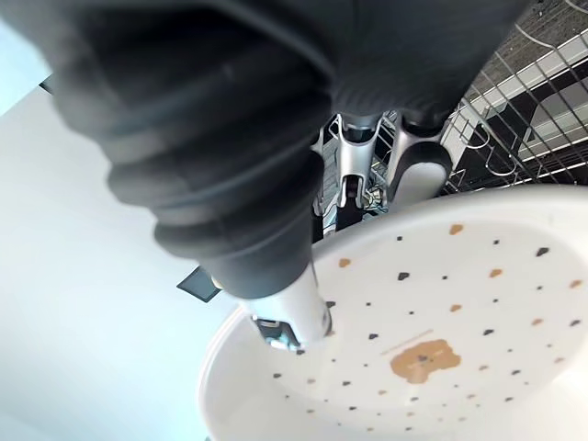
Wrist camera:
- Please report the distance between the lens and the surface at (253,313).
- Approximately 0.086 m
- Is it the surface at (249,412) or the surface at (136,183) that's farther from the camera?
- The surface at (249,412)
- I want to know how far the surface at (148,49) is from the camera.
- Approximately 0.041 m
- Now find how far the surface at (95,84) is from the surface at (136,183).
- Approximately 0.017 m
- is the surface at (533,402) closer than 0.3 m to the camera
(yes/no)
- Yes
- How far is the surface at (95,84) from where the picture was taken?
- Approximately 0.042 m
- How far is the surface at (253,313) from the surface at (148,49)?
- Approximately 0.070 m
